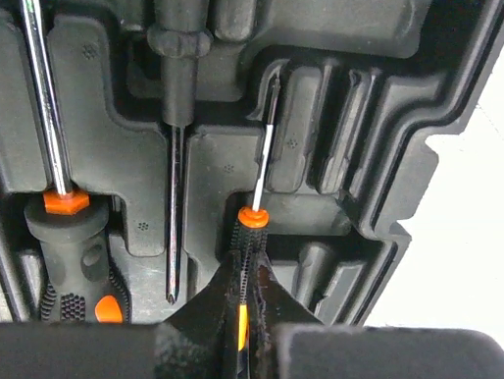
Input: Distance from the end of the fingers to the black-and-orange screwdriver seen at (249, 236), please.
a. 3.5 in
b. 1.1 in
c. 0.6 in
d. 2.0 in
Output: b
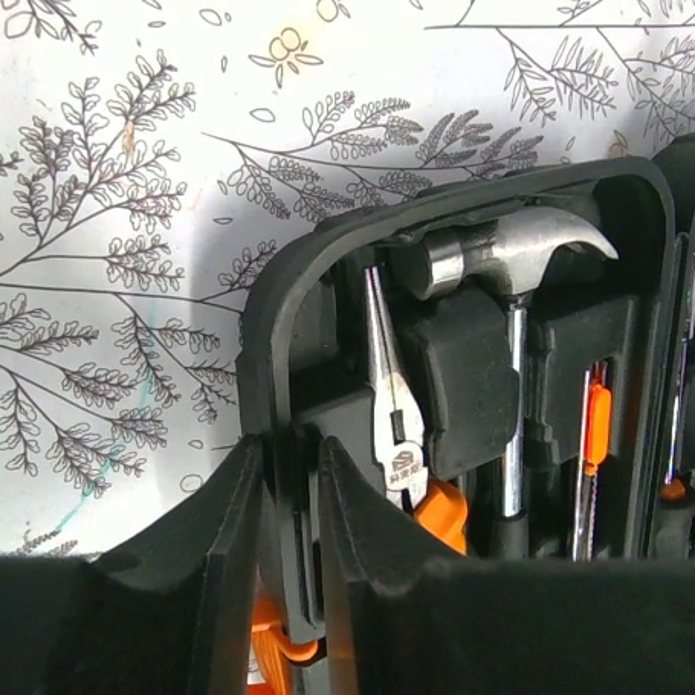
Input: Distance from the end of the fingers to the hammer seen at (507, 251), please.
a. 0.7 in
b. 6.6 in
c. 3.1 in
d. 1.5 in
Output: c
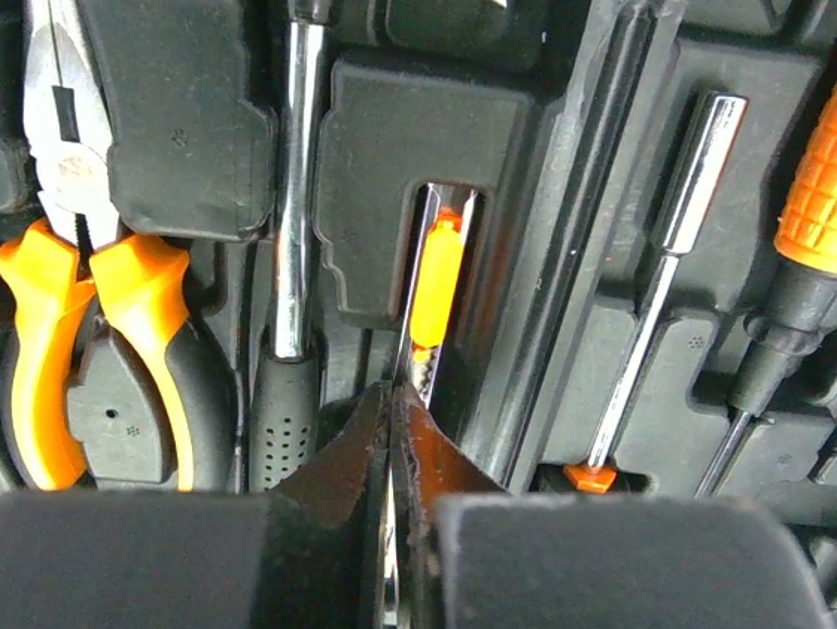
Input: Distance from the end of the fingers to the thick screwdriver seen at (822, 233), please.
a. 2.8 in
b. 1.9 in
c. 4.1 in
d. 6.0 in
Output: c
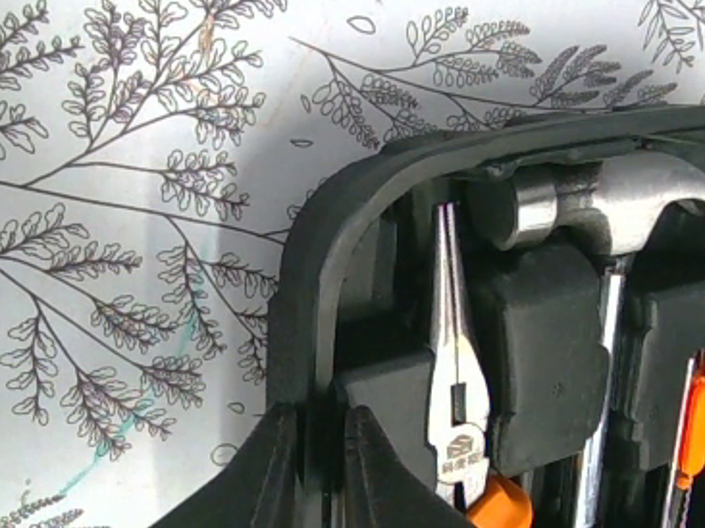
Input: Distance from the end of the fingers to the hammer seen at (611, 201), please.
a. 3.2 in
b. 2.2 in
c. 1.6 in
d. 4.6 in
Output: a
